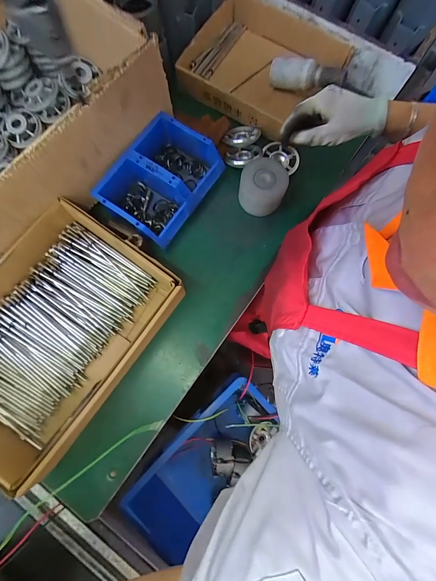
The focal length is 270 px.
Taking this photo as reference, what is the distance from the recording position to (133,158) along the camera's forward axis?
19.26 inches

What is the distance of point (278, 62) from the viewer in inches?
21.36

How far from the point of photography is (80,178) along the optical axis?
45.8cm

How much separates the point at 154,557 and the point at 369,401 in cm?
51.2

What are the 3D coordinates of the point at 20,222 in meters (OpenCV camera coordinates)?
(-0.313, -0.109, 0.425)

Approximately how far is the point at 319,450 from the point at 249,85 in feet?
2.296

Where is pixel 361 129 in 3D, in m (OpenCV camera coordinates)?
(0.207, -0.233, 0.388)

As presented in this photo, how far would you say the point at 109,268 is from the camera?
0.490 metres

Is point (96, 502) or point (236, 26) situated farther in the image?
point (236, 26)

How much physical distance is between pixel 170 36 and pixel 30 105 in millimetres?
320

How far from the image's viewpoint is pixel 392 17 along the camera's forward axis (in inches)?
20.74

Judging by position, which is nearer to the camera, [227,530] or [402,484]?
[402,484]

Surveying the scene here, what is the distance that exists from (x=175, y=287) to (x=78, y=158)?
10.14 inches

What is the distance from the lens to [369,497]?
166mm

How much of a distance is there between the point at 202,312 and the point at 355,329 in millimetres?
323

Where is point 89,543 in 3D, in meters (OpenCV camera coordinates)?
(-0.207, 0.408, 0.433)

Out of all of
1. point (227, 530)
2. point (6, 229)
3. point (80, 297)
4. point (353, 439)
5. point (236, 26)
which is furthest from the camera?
point (236, 26)

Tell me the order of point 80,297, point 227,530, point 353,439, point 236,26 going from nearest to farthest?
point 353,439 → point 227,530 → point 80,297 → point 236,26

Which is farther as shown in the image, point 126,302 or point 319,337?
point 126,302

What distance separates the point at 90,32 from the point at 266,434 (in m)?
0.860

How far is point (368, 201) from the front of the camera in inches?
11.24

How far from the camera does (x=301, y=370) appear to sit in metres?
0.264

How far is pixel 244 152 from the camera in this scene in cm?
55.7
